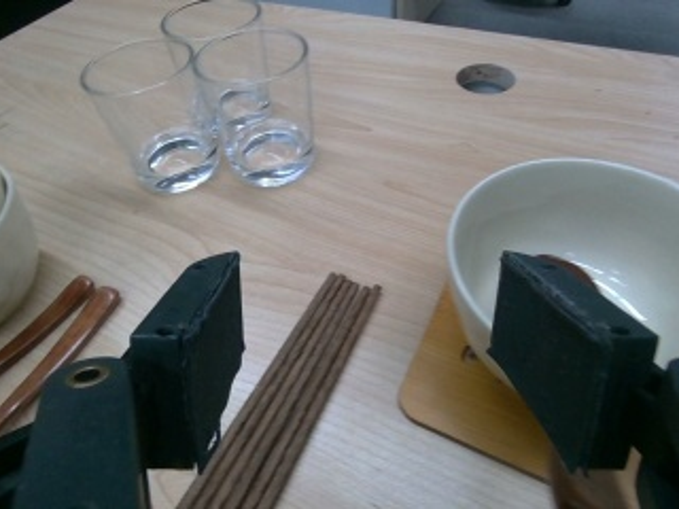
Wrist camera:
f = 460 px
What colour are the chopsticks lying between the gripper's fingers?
Dark brown

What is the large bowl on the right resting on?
A wooden board

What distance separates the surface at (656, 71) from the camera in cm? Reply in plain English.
The surface at (656, 71) sits 38.7 cm from the camera.

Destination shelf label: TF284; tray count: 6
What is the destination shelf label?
The destination shelf label is TF284.

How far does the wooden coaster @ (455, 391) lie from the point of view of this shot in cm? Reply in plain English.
The scene depth at the wooden coaster @ (455, 391) is 22.2 cm.

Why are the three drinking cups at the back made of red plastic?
They aren't red plastic; the three cups are clear glasses.

